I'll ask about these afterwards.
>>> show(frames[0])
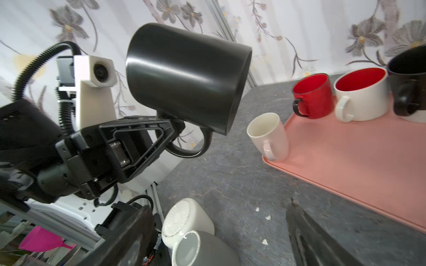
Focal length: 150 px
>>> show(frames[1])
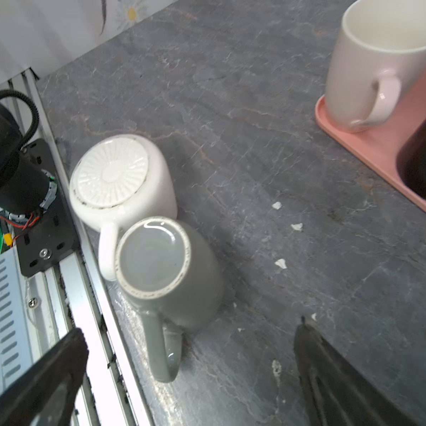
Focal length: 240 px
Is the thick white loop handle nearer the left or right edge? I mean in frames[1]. Left
